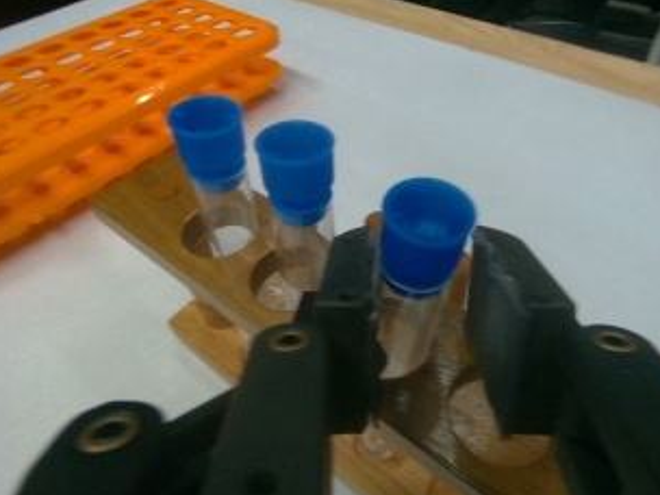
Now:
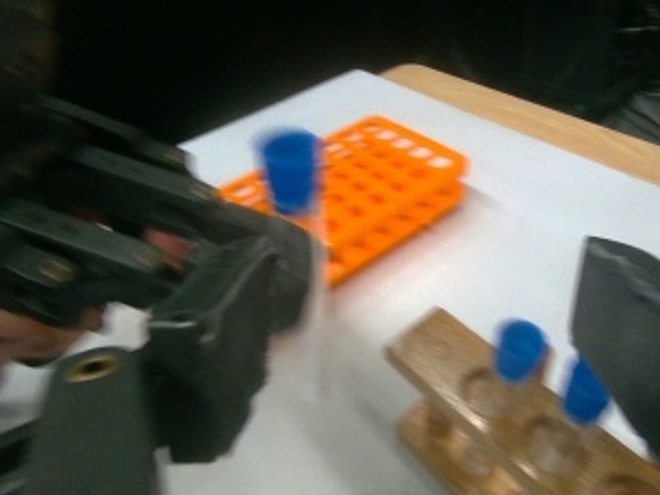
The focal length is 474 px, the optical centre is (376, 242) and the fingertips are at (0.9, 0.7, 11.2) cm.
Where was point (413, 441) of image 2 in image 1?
[189, 336]
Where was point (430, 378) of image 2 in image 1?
[149, 226]
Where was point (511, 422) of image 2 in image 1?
[241, 260]
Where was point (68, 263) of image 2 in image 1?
out of view
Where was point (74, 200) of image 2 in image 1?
out of view
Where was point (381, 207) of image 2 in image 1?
[158, 82]
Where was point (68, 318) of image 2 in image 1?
out of view
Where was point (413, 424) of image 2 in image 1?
[190, 318]
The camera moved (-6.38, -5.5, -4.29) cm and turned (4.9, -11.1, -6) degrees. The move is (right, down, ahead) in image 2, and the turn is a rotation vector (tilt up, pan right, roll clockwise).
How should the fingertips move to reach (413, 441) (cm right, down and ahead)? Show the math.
In image 1: (189, 336)
Lens distortion: small
Corrected for the turn = (189, 336) rotated by (-4.9, 11.1, 6) degrees = (276, 358)
Disparity in x = 276 - 413 = -137 px
Pixels from centre = 276 - 376 = -100 px
Depth = (focal length · move right - pixels from centre · move ahead) / disparity = (474 · (-6.38) - (-100) · (-4.29)) / (-137) = (-3024.12 - 429) / (-137) = -3453.12 / (-137) = 25.2 cm
Right of the camera = (x - centre x) · depth / focal length = (413 - 376) · 25.2 / 474 = 2.0 cm
Down from the camera = (y - centre y) · depth / focal length = (441 - 242) · 25.2 / 474 = 10.6 cm
From the fingertips = (right, down, depth) - fingertips = (2.0, 10.6, 25.2) - (0.9, 0.7, 11.2) = (1.1, 9.9, 14.0) cm
Is that point where the fingertips would close? no
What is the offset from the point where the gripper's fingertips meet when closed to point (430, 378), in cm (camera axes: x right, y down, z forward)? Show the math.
In image 1: (149, 226)
Lens distortion: small
Corrected for the turn = (149, 226) rotated by (-4.9, 11.1, 6) degrees = (254, 249)
Disparity in x = 254 - 430 = -176 px
Pixels from centre = 254 - 376 = -122 px
Depth = (focal length · move right - pixels from centre · move ahead) / disparity = (474 · (-6.38) - (-122) · (-4.29)) / (-176) = (-3024.12 - 523.38) / (-176) = -3547.5 / (-176) = 20.2 cm
Right of the camera = (x - centre x) · depth / focal length = (430 - 376) · 20.2 / 474 = 2.3 cm
Down from the camera = (y - centre y) · depth / focal length = (378 - 242) · 20.2 / 474 = 5.8 cm
From the fingertips = (right, down, depth) - fingertips = (2.3, 5.8, 20.2) - (0.9, 0.7, 11.2) = (1.4, 5.1, 9.0) cm
Is that point where the fingertips would close? no
